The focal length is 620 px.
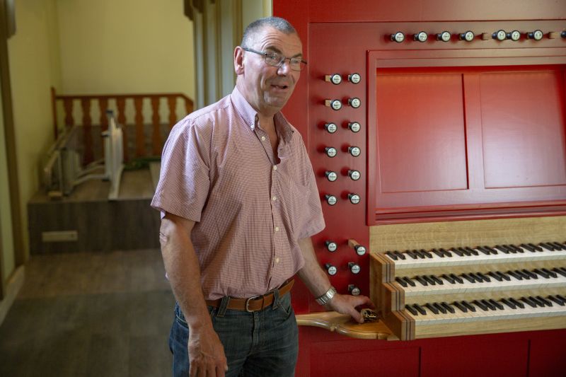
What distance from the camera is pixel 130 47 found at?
9.99 m

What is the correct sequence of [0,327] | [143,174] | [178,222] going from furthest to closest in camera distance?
1. [143,174]
2. [0,327]
3. [178,222]

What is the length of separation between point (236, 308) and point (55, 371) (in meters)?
2.15

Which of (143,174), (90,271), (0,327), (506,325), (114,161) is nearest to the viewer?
(506,325)

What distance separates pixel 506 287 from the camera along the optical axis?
2.46m

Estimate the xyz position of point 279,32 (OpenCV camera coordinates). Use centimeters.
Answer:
(-1, -46, 182)

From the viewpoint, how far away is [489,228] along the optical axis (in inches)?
106

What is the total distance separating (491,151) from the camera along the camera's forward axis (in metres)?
2.77

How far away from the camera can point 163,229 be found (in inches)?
70.4

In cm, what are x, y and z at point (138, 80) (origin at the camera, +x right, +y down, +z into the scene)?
(-234, -175, 1005)

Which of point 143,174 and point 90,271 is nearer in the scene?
point 90,271

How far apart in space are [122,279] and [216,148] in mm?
3777

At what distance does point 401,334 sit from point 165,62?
336 inches

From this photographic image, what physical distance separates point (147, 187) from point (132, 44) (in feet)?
12.6

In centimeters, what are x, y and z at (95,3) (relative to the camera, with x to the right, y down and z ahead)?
(-294, -290, 977)

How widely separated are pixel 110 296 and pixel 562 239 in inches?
134

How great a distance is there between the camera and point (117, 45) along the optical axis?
9930 millimetres

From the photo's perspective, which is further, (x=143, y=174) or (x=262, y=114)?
(x=143, y=174)

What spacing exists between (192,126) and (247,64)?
0.26 metres

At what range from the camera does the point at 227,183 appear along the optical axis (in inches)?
71.2

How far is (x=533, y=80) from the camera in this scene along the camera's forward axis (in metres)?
2.81

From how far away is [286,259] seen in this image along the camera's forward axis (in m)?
1.95

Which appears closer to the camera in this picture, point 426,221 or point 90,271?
point 426,221
